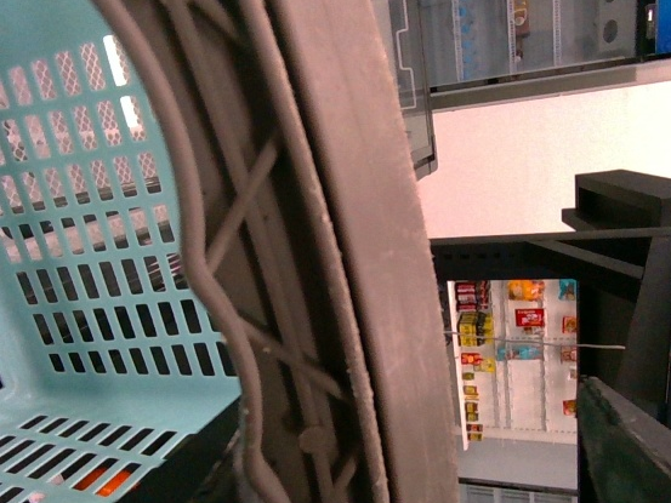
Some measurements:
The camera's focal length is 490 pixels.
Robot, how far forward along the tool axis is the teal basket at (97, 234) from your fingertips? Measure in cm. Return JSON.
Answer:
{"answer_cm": 18}
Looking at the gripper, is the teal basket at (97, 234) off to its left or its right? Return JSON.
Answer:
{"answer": "left"}
